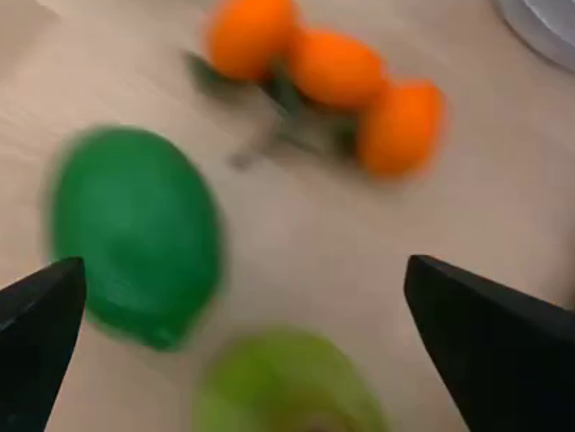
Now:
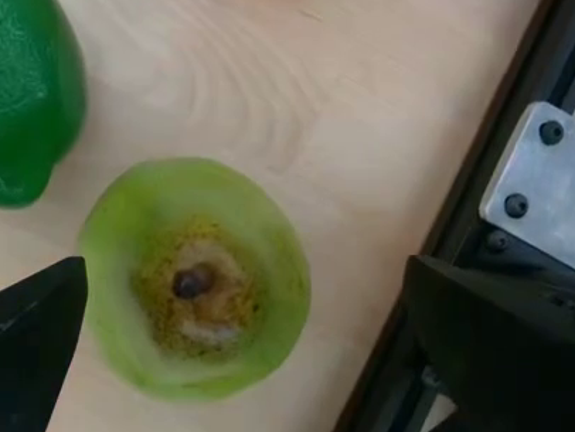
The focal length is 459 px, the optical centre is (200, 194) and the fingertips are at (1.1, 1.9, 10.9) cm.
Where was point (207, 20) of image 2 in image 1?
[317, 213]
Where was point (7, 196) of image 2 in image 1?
[161, 336]
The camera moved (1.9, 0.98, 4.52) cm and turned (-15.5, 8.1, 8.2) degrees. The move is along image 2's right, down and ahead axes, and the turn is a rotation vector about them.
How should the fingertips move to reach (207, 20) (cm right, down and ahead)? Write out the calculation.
Match in image 1: (317, 213)
Lens distortion: small
Without the rotation = (317, 213) rotated by (15.5, -8.1, -8.2) degrees = (245, 76)
Parallax in y = 76 - 20 = 56 px
Pixels from centre = 76 - 194 = -118 px
Depth = (focal length * move down - pixels from centre * move ahead) / parallax = (459 * 0.98 - (-118) * 4.52) / 56 = (449.82 - (-533.36)) / 56 = 983.18 / 56 = 17.6 cm
Right of the camera = (x - centre x) * depth / focal length = (207 - 200) * 17.6 / 459 = 0.3 cm
Down from the camera = (y - centre y) * depth / focal length = (20 - 194) * 17.6 / 459 = -6.7 cm
Offset = (right, down, depth) - fingertips = (0.3, -6.7, 17.6) - (1.1, 1.9, 10.9) = (-0.8, -8.6, 6.7) cm
Between the fingers? no
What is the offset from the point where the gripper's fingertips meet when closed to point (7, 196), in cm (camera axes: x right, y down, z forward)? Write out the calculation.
Match in image 1: (161, 336)
Lens distortion: small
Without the rotation = (161, 336) rotated by (15.5, -8.1, -8.2) degrees = (109, 218)
Parallax in x = 109 - 7 = 102 px
Pixels from centre = 109 - 200 = -91 px
Depth = (focal length * move right - pixels from centre * move ahead) / parallax = (459 * 1.9 - (-91) * 4.52) / 102 = (872.1 - (-411.32)) / 102 = 1283.42 / 102 = 12.6 cm
Right of the camera = (x - centre x) * depth / focal length = (7 - 200) * 12.6 / 459 = -5.3 cm
Down from the camera = (y - centre y) * depth / focal length = (196 - 194) * 12.6 / 459 = 0.1 cm
Offset = (right, down, depth) - fingertips = (-5.3, 0.1, 12.6) - (1.1, 1.9, 10.9) = (-6.4, -1.8, 1.7) cm
Between the fingers? no
